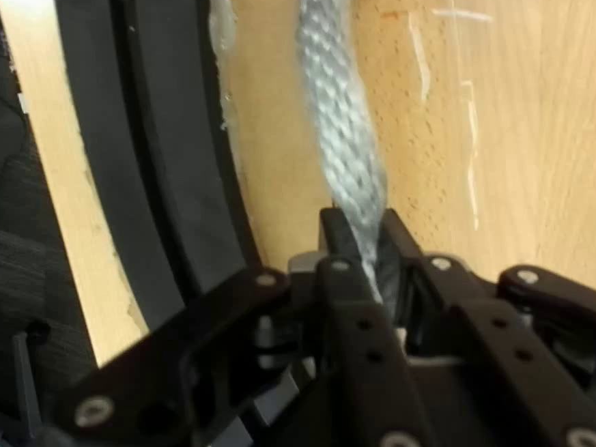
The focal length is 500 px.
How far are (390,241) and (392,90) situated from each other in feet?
0.441

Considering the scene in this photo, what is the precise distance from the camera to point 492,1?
9.56 inches

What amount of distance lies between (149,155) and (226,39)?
62 millimetres

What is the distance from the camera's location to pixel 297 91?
219 millimetres

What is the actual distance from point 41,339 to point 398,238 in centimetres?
169.8

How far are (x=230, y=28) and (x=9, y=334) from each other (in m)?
1.740

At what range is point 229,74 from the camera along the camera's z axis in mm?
223

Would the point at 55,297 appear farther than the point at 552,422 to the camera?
Yes

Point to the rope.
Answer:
(341,117)

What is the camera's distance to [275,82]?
220mm

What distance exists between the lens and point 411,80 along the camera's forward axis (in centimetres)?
26.2

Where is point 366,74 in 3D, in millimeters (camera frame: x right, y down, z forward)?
(36, -78, 265)

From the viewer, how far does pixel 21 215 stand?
1.462 metres

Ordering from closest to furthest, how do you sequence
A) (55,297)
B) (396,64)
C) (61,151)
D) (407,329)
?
(407,329), (396,64), (61,151), (55,297)

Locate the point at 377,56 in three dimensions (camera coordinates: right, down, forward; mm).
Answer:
(41, -86, 261)

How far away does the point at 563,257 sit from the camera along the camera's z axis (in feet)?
0.899

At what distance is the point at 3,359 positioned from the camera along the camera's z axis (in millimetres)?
1657

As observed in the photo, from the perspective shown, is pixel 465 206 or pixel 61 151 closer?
pixel 465 206
